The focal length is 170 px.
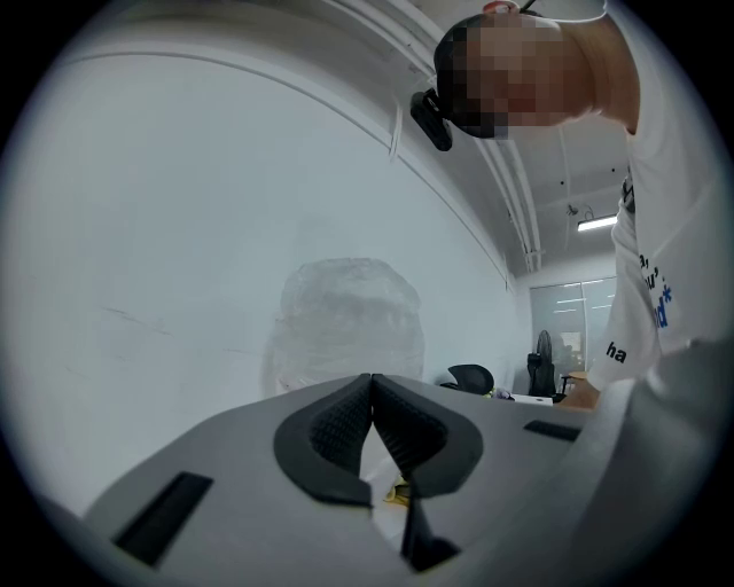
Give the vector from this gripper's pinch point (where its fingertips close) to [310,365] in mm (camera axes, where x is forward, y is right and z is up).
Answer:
(83, -78, -35)

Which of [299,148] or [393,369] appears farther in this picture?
[299,148]

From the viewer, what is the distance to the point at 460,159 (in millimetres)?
1429

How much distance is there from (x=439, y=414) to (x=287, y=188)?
20.90 inches

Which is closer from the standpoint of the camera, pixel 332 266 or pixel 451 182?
pixel 332 266

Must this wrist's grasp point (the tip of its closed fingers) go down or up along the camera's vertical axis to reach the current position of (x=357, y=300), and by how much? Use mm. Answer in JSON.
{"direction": "up", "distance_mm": 42}

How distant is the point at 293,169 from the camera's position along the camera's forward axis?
1.343 ft

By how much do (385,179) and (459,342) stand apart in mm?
920

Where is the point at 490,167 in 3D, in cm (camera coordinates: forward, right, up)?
(113.1, 106.6, 108.5)

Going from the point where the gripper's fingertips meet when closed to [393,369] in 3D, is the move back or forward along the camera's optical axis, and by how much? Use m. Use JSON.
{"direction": "forward", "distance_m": 0.111}

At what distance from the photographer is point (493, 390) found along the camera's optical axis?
1111 mm

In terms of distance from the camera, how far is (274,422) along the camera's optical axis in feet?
0.180

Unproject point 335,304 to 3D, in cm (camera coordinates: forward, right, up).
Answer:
(21.1, -4.1, -1.6)

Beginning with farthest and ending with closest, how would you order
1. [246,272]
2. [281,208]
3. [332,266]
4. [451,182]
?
1. [451,182]
2. [281,208]
3. [246,272]
4. [332,266]

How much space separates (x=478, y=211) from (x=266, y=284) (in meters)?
2.079

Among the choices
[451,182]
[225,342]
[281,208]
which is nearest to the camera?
[225,342]

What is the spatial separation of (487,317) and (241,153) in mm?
1801

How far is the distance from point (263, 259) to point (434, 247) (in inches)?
29.79

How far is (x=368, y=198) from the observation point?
0.579 meters

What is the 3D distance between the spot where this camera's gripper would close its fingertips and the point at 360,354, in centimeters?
10.1

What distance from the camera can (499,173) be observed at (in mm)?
1158

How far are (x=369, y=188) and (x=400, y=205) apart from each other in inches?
6.73

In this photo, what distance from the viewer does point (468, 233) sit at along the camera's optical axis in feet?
4.036

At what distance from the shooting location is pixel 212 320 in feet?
0.899

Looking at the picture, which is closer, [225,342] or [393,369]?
[393,369]

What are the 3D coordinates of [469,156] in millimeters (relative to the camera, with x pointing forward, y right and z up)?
(1414, 1086, 1454)

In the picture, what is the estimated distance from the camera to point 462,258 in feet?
3.495
